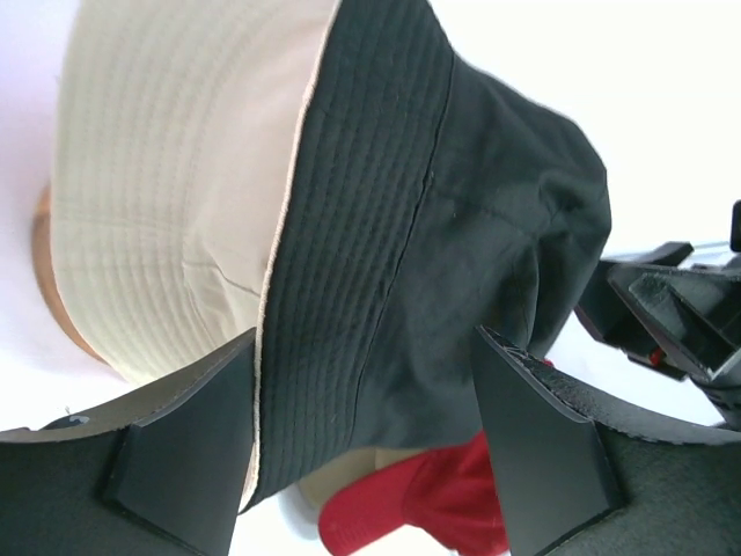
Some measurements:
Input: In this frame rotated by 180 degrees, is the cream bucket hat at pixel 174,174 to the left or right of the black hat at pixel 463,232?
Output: right
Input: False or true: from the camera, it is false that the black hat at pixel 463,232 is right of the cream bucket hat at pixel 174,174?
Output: false
